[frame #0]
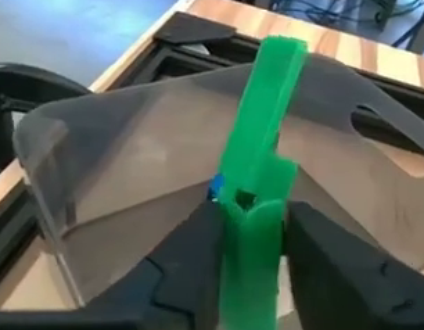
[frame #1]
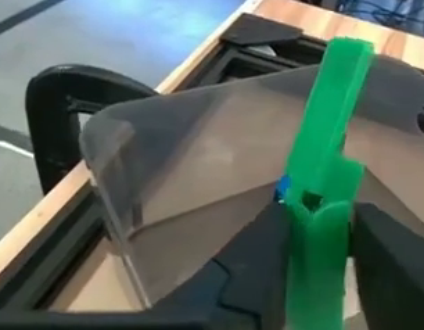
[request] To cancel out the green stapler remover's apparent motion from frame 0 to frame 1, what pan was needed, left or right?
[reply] right
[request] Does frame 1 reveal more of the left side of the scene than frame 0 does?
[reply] yes
